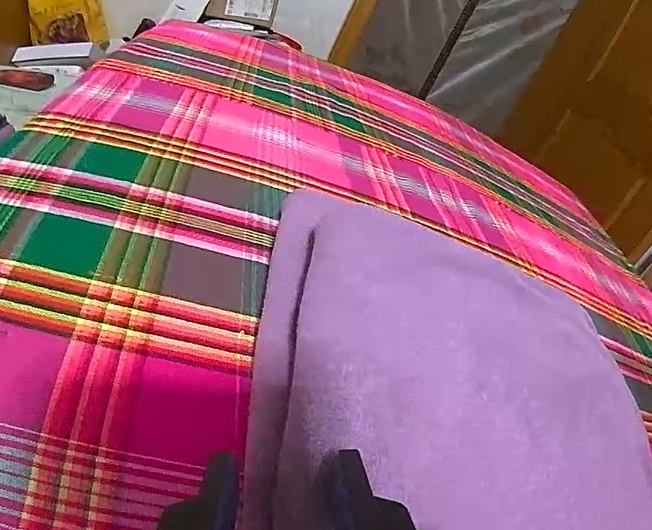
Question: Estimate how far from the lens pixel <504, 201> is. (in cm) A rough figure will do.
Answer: 46 cm

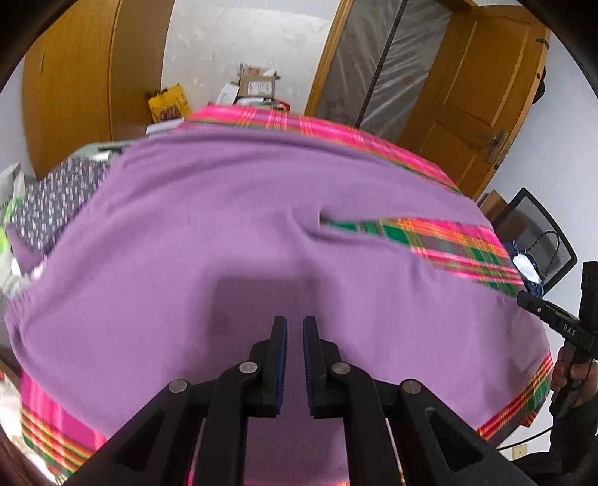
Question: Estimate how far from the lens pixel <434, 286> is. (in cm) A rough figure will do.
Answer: 21 cm

